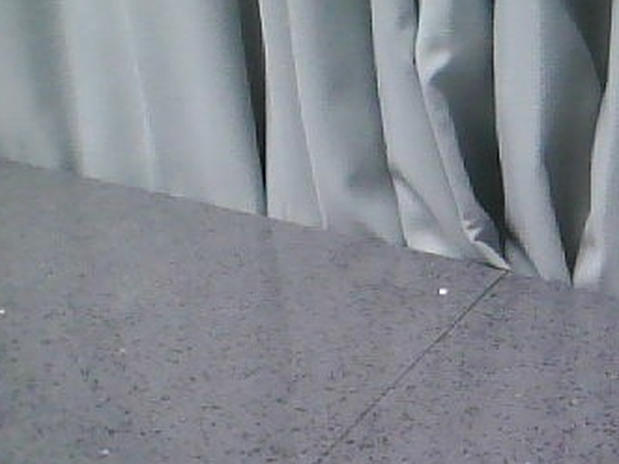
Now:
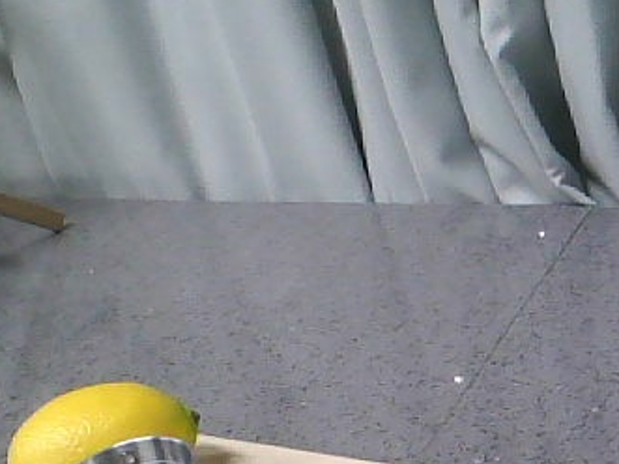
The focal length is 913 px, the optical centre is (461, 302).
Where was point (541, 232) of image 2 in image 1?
[442, 290]
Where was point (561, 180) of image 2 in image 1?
[477, 235]
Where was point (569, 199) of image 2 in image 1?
[481, 257]
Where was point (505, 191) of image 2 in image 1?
[414, 234]
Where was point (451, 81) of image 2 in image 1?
[375, 98]
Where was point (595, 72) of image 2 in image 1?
[536, 123]
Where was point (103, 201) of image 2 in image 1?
out of view
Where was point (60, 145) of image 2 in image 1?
out of view
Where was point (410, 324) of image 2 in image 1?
[264, 372]
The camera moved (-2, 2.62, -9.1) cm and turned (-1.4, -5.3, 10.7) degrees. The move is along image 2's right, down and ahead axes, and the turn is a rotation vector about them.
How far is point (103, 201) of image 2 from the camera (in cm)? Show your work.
Same point in image 1: out of view, so can't triangulate
Depth ~ 93.3 cm
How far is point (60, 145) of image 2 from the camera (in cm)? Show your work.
Same point in image 1: out of view, so can't triangulate
Depth ~ 91.0 cm
